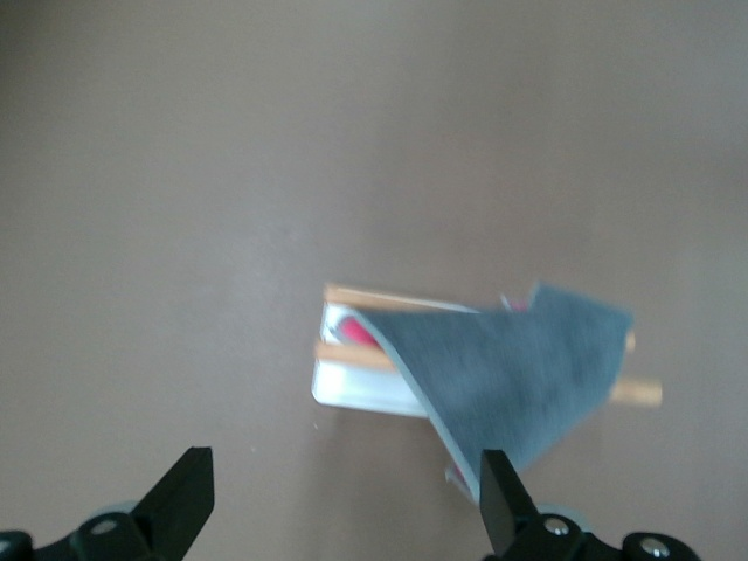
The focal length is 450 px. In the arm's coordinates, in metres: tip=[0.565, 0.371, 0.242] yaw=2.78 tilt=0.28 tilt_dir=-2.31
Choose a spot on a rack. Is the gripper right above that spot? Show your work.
Rack: pixel (352, 388)
Where the gripper would land: (339, 403)
Error right in the image ≈ 0.012 m
Error up in the image ≈ 0.013 m
Image right, in the arm's axes = (cos(yaw), sin(yaw)) = (cos(2.78), sin(2.78)) = (-0.935, 0.354)
Image up, in the arm's axes = (-sin(yaw), cos(yaw)) = (-0.354, -0.935)
Move = error right · image right + error up · image up = 0.012 · (-0.935, 0.354) + 0.013 · (-0.354, -0.935) = (-0.016, -0.008) m
Goal = tip + move = (0.565, 0.371) + (-0.016, -0.008) = (0.549, 0.363) m
Distance to move = √((-0.016)² + (-0.008)²) = 0.018 m
Lined up (within 0.02 m)? 0.018 < 0.02, so yes
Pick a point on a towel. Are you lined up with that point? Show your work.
Towel: pixel (513, 374)
Where the gripper would land: (339, 403)
Error right in the image ≈ 0.093 m
Error up in the image ≈ 0.026 m
Image right, in the arm's axes = (cos(yaw), sin(yaw)) = (cos(2.78), sin(2.78)) = (-0.935, 0.354)
Image up, in the arm's axes = (-sin(yaw), cos(yaw)) = (-0.354, -0.935)
Move = error right · image right + error up · image up = 0.093 · (-0.935, 0.354) + 0.026 · (-0.354, -0.935) = (-0.096, 0.009) m
Goal = tip + move = (0.565, 0.371) + (-0.096, 0.009) = (0.469, 0.380) m
Distance to move = √((-0.096)² + 0.009²) = 0.096 m
Lined up (within 0.02 m)? 0.096 ≥ 0.02, so no
